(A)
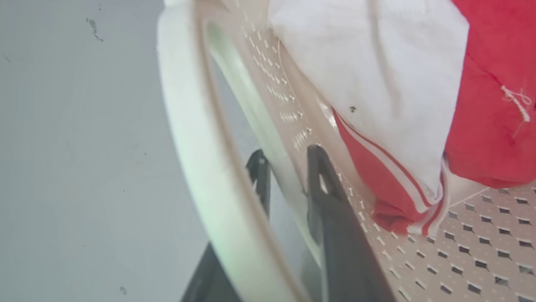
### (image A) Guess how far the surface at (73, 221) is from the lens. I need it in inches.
19.8 in

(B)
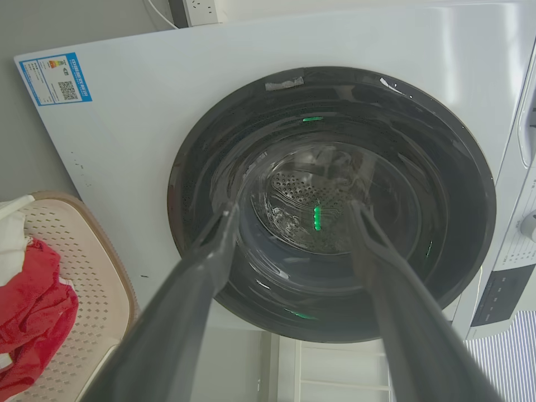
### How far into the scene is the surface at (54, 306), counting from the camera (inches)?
18.3 in

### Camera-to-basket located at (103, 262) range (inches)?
18.9 in

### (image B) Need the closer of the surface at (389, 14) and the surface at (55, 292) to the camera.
The surface at (389, 14)

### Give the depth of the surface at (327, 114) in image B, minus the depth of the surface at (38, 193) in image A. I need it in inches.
-6.8 in

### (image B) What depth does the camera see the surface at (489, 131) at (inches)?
12.5 in

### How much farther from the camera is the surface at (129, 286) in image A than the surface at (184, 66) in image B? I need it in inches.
4.6 in

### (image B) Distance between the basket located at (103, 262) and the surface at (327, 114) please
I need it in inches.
16.9 in

